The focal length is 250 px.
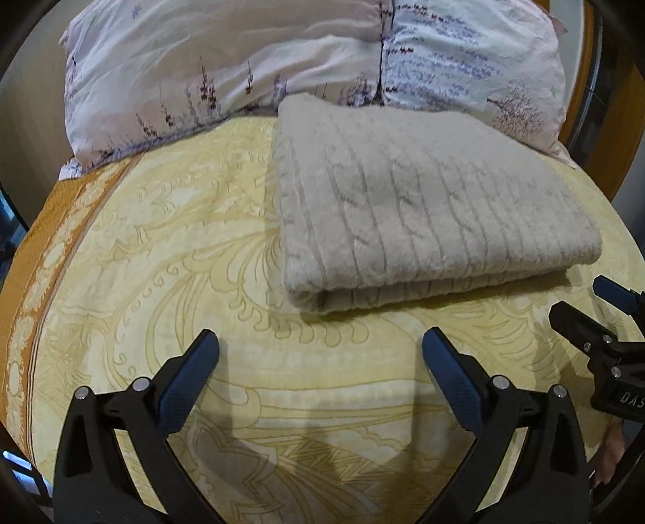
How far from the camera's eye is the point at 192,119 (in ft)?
0.831

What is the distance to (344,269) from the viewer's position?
0.096 m

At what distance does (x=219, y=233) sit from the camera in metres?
0.157

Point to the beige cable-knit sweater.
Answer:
(427, 201)

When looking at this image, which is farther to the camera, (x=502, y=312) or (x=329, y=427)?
(x=502, y=312)

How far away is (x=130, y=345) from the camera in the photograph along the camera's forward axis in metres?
0.106

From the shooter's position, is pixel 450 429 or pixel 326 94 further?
pixel 326 94

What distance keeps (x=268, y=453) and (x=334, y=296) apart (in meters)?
0.078

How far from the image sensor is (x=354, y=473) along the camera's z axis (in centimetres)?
7.6

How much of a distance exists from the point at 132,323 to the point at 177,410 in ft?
0.274

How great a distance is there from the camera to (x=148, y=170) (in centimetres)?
22.5

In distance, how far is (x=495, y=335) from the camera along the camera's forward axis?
11.1cm

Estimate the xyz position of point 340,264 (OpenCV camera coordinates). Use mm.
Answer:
(8, 0, 95)

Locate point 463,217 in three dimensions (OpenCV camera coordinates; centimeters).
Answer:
(6.9, -2.3, 10.5)

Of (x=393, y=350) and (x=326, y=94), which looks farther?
(x=326, y=94)

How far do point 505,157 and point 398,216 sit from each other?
0.425 feet

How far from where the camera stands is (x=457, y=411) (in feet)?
0.222

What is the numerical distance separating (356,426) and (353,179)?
11.0 cm
